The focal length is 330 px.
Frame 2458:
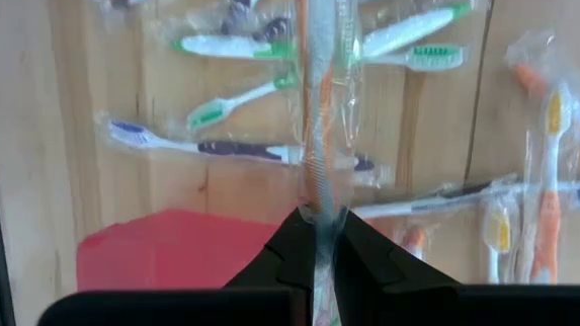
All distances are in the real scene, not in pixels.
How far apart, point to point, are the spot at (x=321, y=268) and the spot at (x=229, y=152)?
15.0 centimeters.
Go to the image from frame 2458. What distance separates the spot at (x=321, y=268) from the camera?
9.4 centimeters.
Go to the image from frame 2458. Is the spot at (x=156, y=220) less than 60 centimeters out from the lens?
Yes.
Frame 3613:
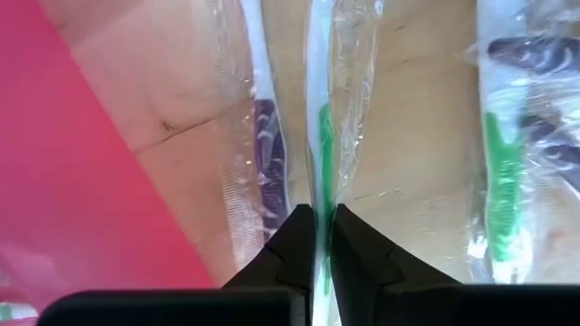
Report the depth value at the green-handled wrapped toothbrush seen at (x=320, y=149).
12.4 centimeters.
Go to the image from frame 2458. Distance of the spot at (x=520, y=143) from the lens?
20.0 centimeters.
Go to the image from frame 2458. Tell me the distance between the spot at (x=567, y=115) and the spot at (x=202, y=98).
21.7 centimeters.
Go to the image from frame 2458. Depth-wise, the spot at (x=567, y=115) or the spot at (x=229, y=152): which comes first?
The spot at (x=567, y=115).
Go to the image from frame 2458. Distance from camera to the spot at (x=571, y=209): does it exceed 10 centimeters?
Yes.
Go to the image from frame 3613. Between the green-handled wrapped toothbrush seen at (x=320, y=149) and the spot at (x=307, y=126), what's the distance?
1.0 centimeters.
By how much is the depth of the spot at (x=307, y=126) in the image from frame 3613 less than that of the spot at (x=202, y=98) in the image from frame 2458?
10.6 centimeters.
